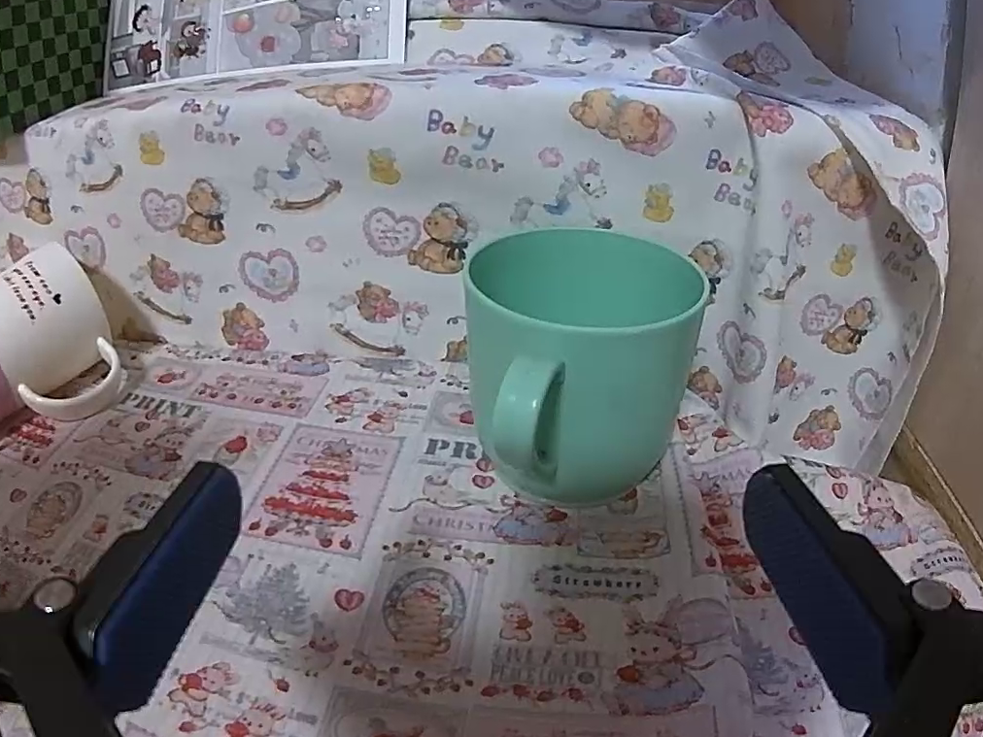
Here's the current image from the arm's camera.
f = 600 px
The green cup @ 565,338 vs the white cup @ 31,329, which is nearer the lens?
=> green cup
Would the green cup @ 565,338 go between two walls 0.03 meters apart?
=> No.
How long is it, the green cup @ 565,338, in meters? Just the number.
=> 0.116
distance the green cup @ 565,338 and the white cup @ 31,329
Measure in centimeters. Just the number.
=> 26.9
